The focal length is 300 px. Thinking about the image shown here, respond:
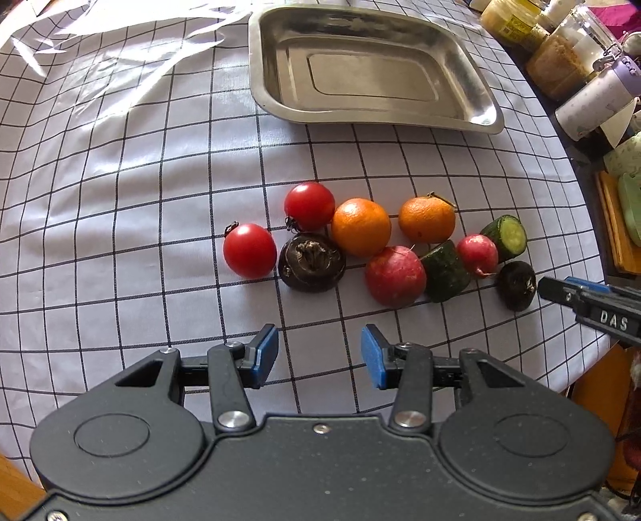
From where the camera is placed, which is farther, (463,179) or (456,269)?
(463,179)

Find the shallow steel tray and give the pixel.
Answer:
(373, 64)

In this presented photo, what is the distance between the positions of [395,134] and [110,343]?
0.970 feet

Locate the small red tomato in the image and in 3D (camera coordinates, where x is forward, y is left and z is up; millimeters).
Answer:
(249, 251), at (180, 46, 7)

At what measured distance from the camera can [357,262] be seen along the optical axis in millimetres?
219

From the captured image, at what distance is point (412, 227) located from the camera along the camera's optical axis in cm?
20.5

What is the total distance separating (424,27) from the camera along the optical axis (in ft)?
0.886

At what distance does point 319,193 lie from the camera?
0.644 ft

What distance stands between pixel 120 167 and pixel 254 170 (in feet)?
0.393

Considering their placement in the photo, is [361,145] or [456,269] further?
[361,145]

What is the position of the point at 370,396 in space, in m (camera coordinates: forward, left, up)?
(0.199, -0.034, -0.098)

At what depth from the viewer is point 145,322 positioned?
0.598 feet

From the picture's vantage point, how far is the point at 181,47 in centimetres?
23.8

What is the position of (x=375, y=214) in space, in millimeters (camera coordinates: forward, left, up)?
(192, -33, 31)

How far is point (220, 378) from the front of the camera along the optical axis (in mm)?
78

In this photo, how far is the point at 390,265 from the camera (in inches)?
7.39

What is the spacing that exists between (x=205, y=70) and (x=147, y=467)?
31.2cm

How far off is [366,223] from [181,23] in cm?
33.0

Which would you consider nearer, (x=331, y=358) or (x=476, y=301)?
(x=331, y=358)
